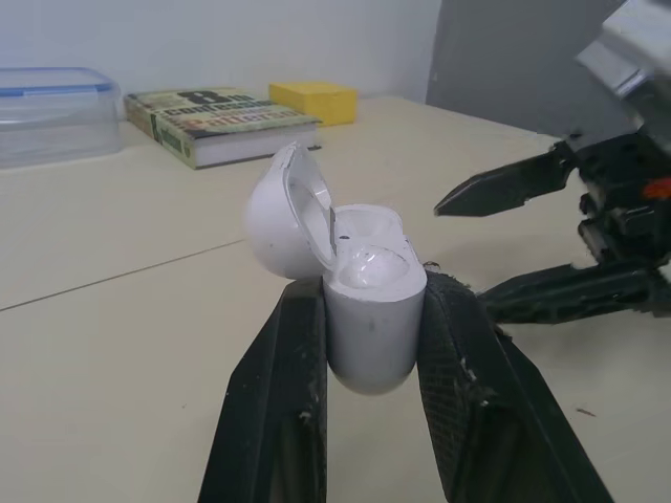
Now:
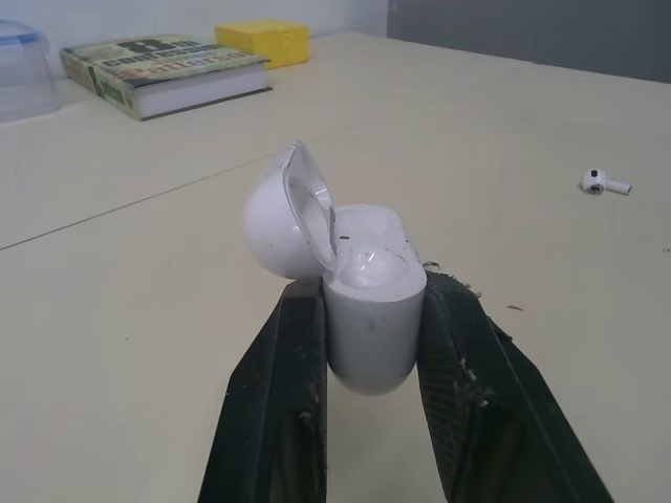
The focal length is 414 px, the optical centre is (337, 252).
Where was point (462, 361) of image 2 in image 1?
on the gripper
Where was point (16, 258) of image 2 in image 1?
[76, 303]
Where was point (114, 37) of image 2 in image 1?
[176, 88]
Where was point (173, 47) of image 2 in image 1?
[229, 101]
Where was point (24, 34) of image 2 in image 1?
[101, 83]
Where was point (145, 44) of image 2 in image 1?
[203, 95]
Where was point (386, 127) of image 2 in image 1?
[434, 196]
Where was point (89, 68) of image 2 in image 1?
[152, 115]
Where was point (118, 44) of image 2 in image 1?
[178, 94]
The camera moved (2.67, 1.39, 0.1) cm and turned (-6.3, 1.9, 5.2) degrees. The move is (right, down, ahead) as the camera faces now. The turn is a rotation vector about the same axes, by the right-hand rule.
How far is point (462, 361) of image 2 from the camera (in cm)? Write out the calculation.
Match in image 1: it moves with the camera, so can't triangulate
Depth by eye ≈ 6.3 cm
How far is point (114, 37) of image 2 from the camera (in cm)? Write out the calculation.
Match in image 1: (176, 88)
Lens distortion: small
Without the rotation = (176, 88) rotated by (6.3, -1.9, -5.2) degrees = (134, 47)
Parallax in x = 134 - 114 = 20 px
Pixels from centre = 134 - 337 = -203 px
Depth = (focal length × move right - pixels from centre × move ahead) / parallax = (414 × 2.67 - (-203) × 0.1) / 20 = (1105.38 - (-20.3)) / 20 = 1125.68 / 20 = 56.3 cm
